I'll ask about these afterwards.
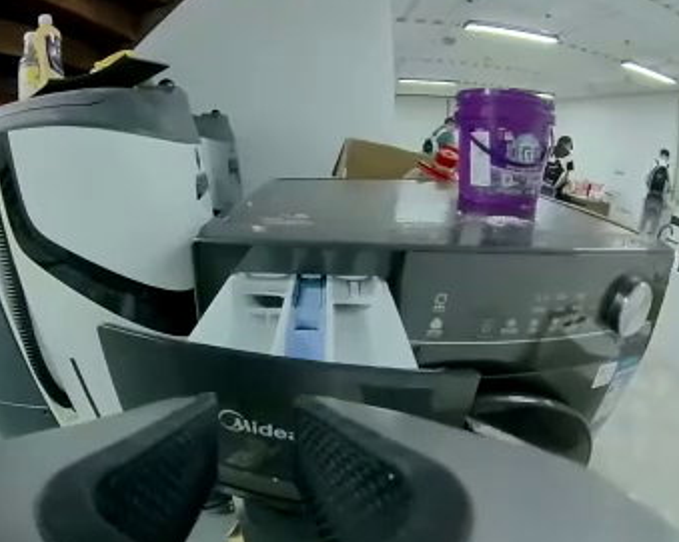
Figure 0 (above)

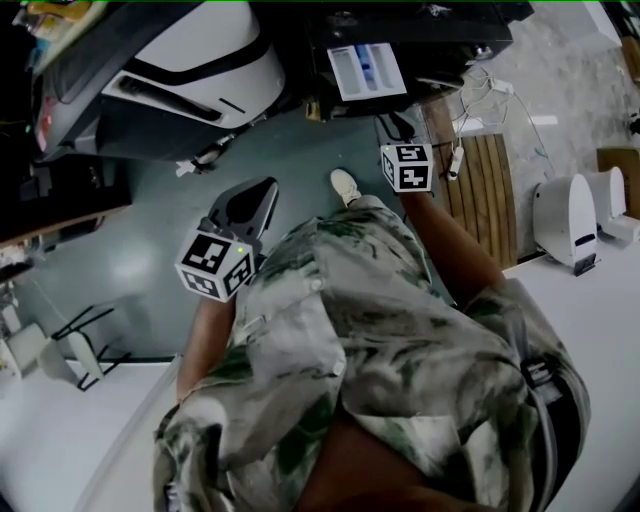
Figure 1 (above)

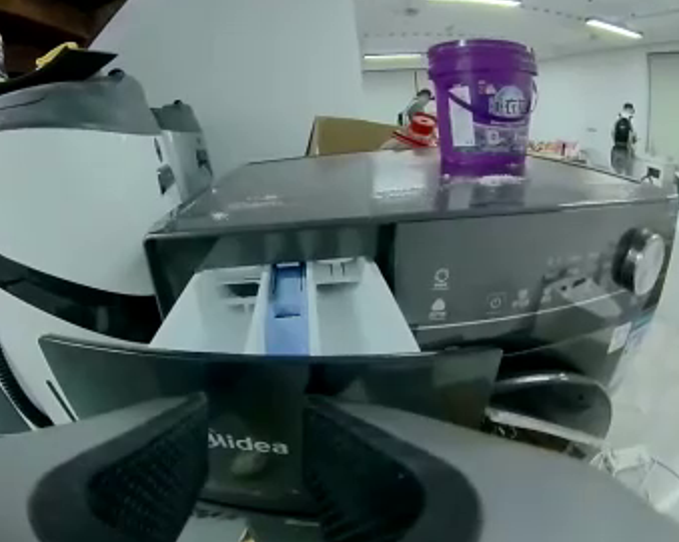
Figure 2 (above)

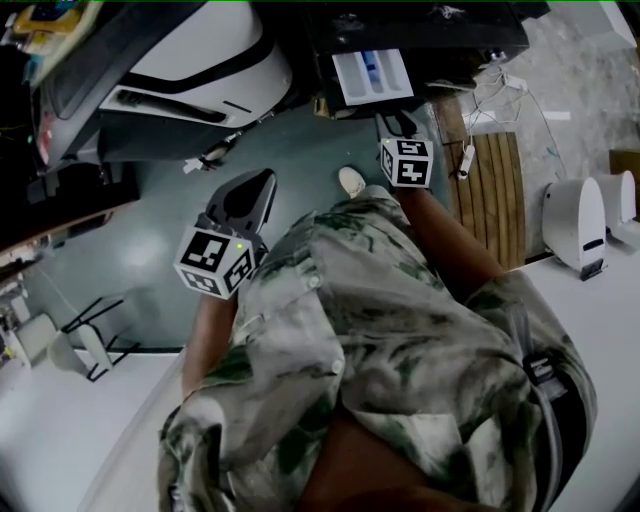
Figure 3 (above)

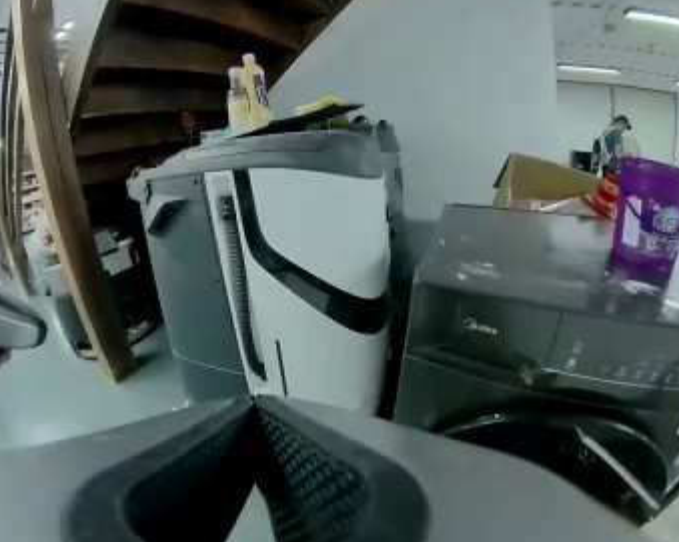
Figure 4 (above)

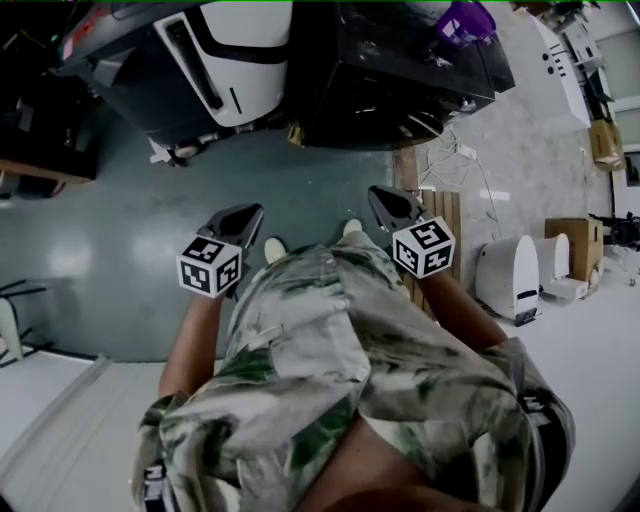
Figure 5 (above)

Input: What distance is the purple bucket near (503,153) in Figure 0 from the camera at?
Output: 43.1 centimeters
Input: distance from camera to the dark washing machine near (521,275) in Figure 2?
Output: 24.7 centimeters
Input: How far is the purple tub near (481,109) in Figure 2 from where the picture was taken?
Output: 38.4 centimeters
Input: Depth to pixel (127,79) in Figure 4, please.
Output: 101.1 centimeters
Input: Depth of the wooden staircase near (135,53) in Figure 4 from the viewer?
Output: 85.3 centimeters
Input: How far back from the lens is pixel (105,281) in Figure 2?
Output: 37.2 centimeters
